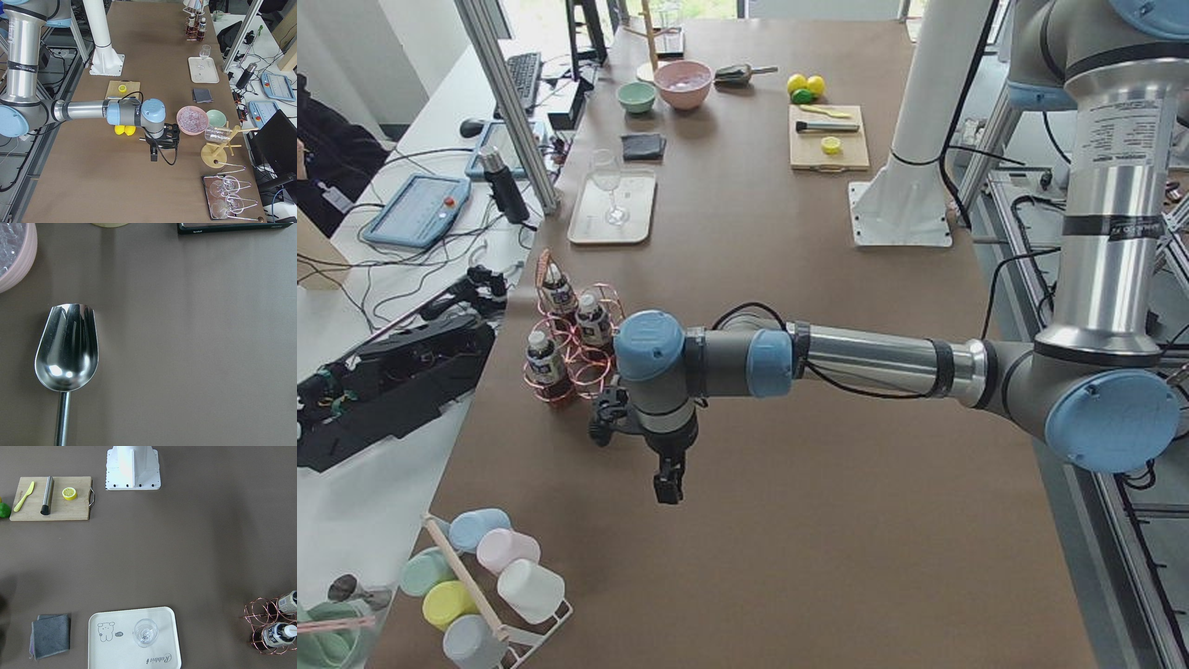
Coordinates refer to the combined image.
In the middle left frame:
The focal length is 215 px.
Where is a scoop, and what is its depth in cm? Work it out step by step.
Position in the image: (67, 349)
Endpoints: (34, 364), (88, 381)
Size in pixels = √((88 − 34)² + (381 − 364)²) = 57 px
Actual size ≈ 8.9 cm
Distance from the camera = focal length × actual size / size in pixels = 215 × 8.9 / 57 = 33.6 cm
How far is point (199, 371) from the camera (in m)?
0.390
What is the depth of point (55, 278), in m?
0.383
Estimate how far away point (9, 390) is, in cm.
36.9
